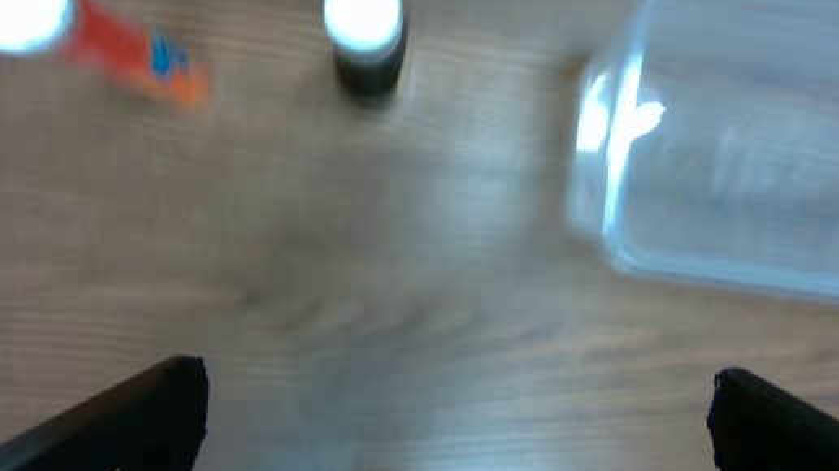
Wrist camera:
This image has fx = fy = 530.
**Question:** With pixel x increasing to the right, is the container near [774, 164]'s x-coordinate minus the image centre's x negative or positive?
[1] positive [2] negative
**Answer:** [1] positive

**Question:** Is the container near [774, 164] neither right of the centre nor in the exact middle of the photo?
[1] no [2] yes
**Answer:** [1] no

